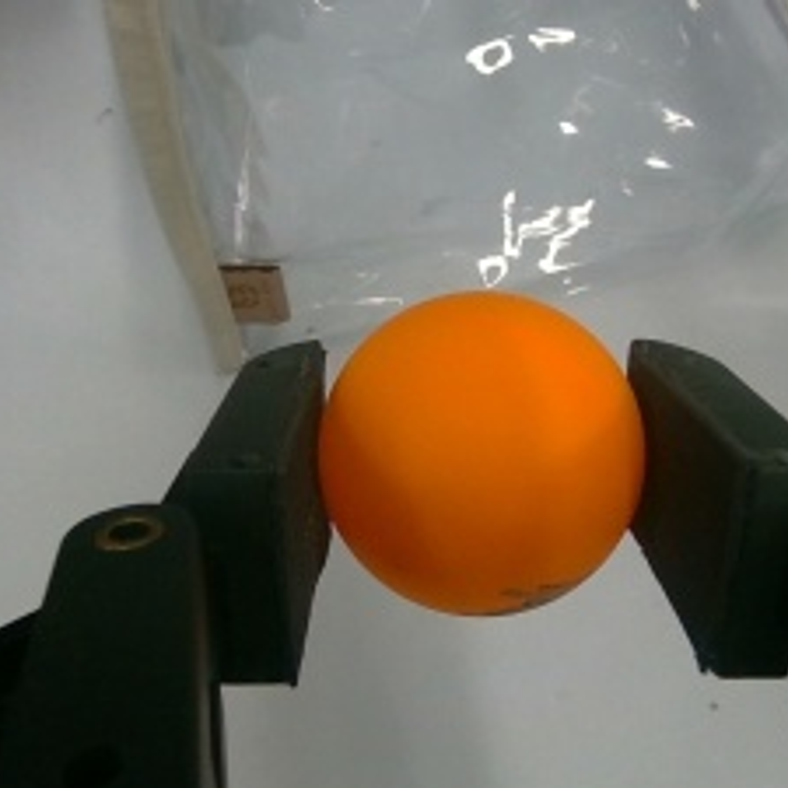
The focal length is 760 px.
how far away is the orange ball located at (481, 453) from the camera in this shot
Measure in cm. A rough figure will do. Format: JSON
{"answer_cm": 9}
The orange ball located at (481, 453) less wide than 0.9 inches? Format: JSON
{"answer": false}
